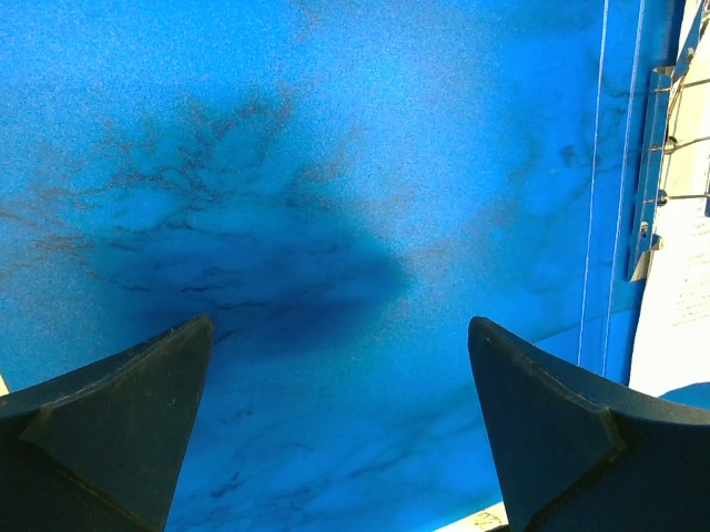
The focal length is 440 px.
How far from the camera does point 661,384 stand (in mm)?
254

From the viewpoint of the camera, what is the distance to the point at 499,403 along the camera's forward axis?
0.12 m

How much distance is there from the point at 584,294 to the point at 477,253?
70mm

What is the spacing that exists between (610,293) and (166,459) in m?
0.21

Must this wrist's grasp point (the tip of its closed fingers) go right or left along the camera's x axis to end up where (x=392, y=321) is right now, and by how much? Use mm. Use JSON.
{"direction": "right", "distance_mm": 20}

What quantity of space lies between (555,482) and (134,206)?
13.3cm

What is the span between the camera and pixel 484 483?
230 mm

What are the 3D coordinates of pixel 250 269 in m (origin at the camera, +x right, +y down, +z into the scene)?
(-0.038, -0.001, 0.152)

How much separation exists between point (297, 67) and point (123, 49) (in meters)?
0.05

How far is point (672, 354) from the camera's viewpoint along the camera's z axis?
0.25 m

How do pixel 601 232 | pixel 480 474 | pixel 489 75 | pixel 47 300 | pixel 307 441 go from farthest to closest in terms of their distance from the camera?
pixel 480 474 > pixel 601 232 > pixel 307 441 > pixel 489 75 > pixel 47 300

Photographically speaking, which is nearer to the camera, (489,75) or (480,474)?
(489,75)

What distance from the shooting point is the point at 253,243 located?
0.489ft

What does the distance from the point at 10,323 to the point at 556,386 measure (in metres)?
0.15

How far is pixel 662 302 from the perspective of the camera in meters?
0.23

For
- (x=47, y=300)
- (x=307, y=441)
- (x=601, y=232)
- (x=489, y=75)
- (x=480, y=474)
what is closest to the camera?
(x=47, y=300)

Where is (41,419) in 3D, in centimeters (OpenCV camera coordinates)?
(-5.1, 2.4, 7.0)

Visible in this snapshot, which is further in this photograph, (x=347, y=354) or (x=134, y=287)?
(x=347, y=354)

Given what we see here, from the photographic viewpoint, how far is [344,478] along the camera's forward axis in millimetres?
195

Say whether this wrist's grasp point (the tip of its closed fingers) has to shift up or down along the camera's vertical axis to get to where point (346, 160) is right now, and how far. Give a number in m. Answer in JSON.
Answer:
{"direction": "up", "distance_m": 0.058}

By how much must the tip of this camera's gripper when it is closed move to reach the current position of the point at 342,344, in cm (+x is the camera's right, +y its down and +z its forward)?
(0.0, 1.0, 2.5)

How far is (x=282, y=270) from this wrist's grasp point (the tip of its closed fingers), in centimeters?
2.9

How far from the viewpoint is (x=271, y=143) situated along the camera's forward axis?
0.463 feet

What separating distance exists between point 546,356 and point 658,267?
160mm

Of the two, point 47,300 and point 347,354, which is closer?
point 47,300

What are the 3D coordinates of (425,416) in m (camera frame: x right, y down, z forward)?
(0.031, 0.067, 0.201)

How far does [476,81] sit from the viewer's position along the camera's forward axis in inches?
6.28
